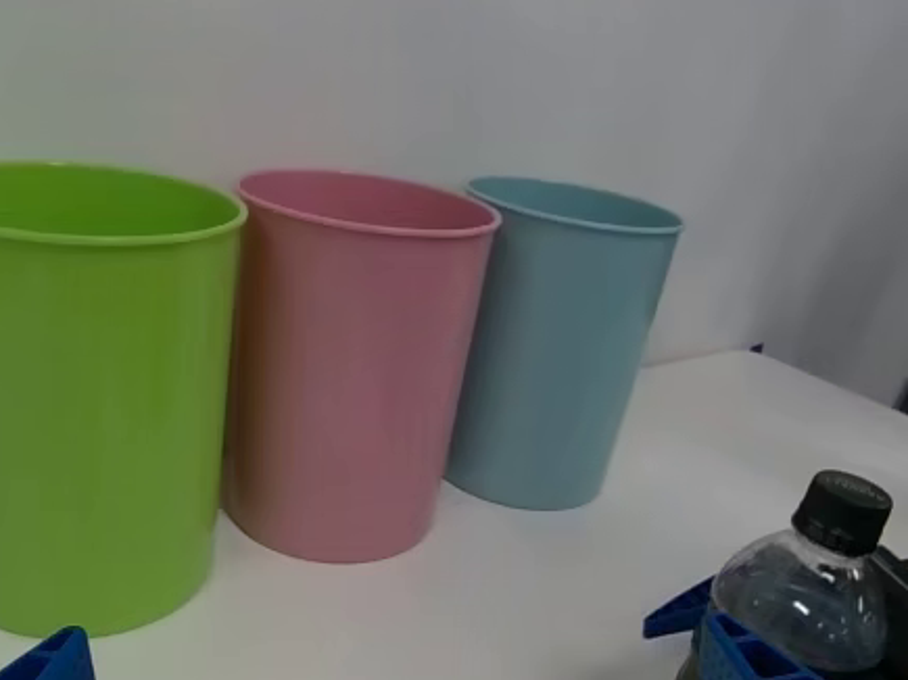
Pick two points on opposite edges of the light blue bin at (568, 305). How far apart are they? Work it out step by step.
Real size ≈ 26.1 cm
Opposite edges: (530, 507), (578, 187)
Size in pixels = √((578 − 530)² + (507 − 187)²) = 324 px
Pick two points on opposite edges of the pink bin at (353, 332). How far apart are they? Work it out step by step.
Real size ≈ 26.6 cm
Opposite edges: (289, 554), (375, 178)
Size in pixels = √((375 − 289)² + (554 − 178)²) = 386 px
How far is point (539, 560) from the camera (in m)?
0.551
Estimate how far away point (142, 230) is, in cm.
48.8
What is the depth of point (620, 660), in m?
0.463
